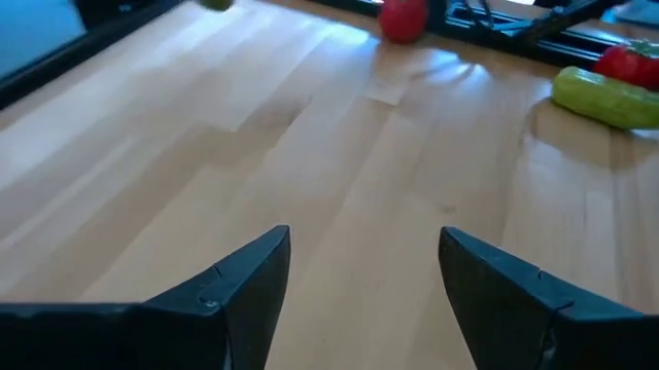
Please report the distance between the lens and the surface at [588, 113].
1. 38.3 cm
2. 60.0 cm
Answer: 1
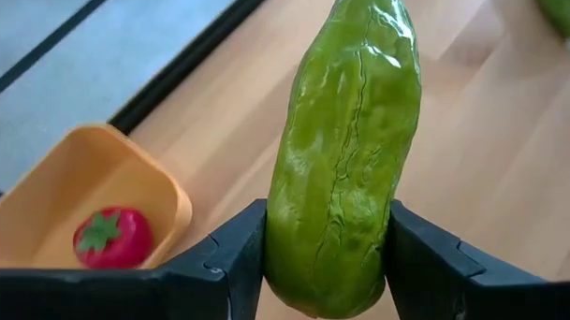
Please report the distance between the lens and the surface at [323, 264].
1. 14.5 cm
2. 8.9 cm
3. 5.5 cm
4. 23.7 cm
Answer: 2
